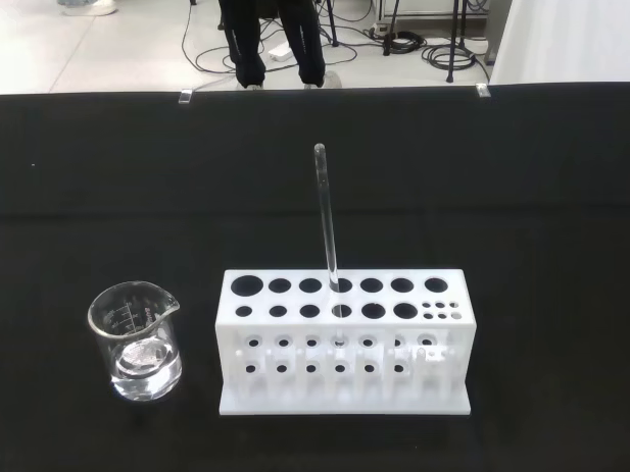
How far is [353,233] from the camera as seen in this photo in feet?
2.53

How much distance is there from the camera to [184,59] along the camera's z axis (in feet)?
9.24

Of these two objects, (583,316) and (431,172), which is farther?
(431,172)

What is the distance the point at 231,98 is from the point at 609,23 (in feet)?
3.19

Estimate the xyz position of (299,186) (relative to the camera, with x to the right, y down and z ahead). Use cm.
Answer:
(-2.1, -6.8, 84.9)

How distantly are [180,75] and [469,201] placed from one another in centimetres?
214.0

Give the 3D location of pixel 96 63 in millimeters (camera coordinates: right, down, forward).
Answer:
(-964, -764, 2791)

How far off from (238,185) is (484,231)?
1.087 feet

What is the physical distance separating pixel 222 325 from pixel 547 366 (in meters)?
0.32

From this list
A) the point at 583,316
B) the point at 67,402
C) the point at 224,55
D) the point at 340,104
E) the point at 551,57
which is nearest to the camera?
the point at 67,402

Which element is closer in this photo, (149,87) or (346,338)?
(346,338)

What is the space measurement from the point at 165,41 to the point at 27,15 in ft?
2.73

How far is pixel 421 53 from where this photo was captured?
286.1cm

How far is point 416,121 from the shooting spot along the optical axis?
0.98 metres

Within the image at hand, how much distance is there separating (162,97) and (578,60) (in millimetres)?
1084

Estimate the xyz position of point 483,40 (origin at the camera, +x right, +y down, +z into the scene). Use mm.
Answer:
(794, -926, 2950)

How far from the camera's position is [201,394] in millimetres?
595

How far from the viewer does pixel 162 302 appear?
0.57 m

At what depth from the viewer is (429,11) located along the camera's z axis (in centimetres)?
297.6

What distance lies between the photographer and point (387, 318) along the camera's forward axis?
21.51 inches

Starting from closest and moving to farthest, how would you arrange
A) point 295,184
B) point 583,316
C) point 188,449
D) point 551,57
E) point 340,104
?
point 188,449
point 583,316
point 295,184
point 340,104
point 551,57

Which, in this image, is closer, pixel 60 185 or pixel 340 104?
pixel 60 185

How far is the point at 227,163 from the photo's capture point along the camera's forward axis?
2.937 ft
